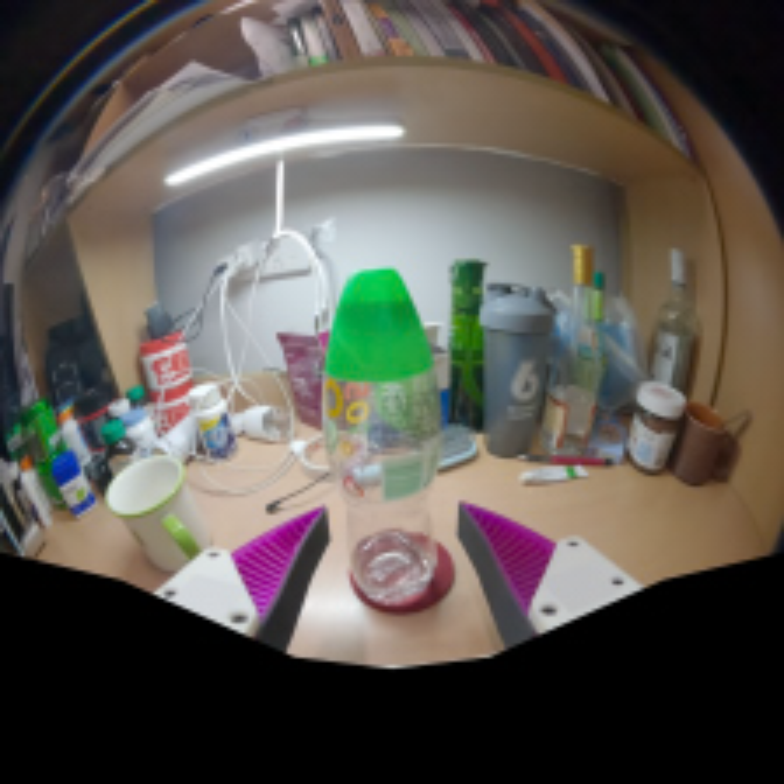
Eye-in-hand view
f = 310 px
If the picture were reflected across its vertical centre line, is the green cap at 376,334 then to the right or left of the white mug? -> Left.
Supposing the image were spun a quarter turn four times, would the white mug lie to the left or right of the green-capped bottle at 383,418? -> Left.
If this picture were rotated 90 degrees counterclockwise, which of the white mug or the green cap at 376,334 would be further left? -> The green cap.
